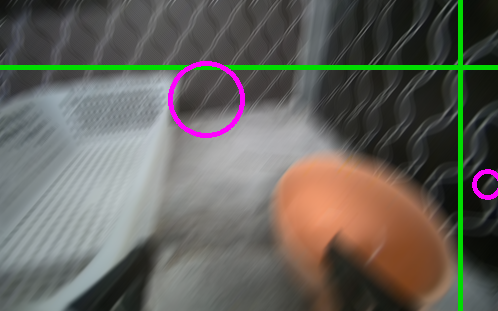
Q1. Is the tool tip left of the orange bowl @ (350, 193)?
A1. yes

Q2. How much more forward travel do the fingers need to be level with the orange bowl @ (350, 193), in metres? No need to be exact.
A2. 0.08

